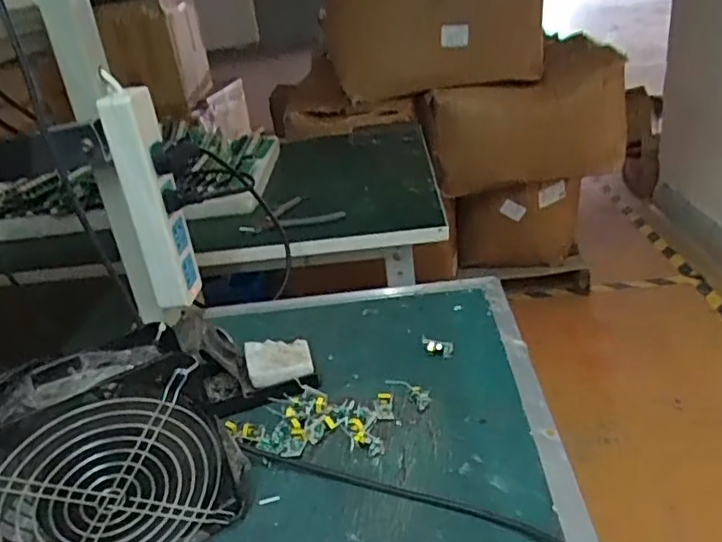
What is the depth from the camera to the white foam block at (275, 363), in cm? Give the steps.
Edge pixels: (245, 363), (313, 363)
Real size across the view ≈ 6.4 cm
Size in the image = 313 − 245 = 68 px
Focal length ≈ 610 px
Distance = focal length × real size ÷ size in the image = 610 × 6.4 ÷ 68 = 57.4 cm
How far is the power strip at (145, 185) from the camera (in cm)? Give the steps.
Edge pixels: (105, 71), (174, 308)
Real size across the view ≈ 25.5 cm
Size in the image = √((174 − 105)² + (308 − 71)²) = 247 px
Distance = focal length × real size ÷ size in the image = 610 × 25.5 ÷ 247 = 63.0 cm
